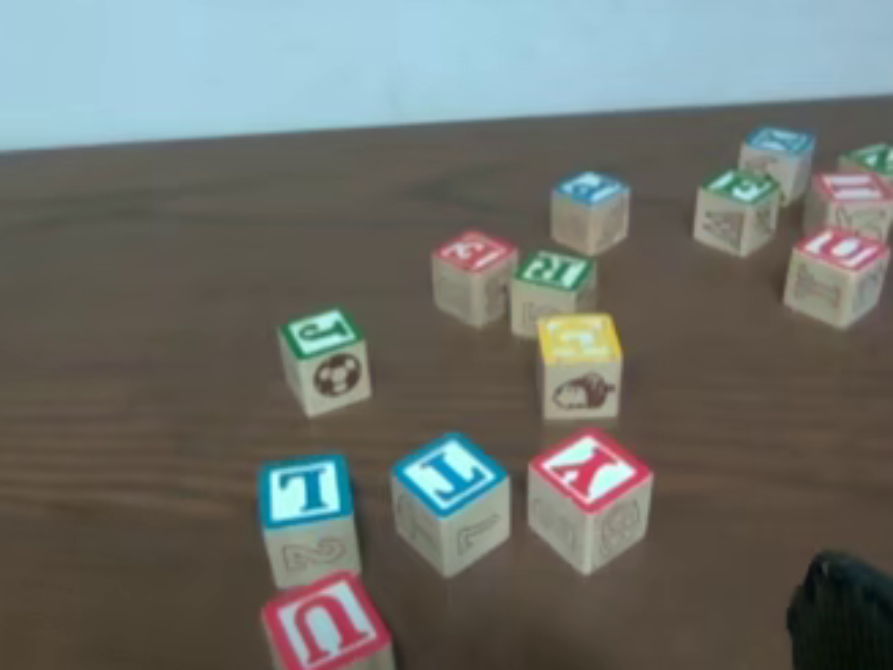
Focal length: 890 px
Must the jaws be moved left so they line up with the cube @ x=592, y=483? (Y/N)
N.
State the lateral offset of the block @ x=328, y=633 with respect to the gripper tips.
0.9 cm to the left.
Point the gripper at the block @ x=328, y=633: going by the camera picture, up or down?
Down.
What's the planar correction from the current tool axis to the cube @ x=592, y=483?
7.6 cm to the right and 11.0 cm down.
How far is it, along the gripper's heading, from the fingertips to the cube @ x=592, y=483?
16.0 cm.
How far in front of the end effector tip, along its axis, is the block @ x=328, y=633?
11.2 cm.
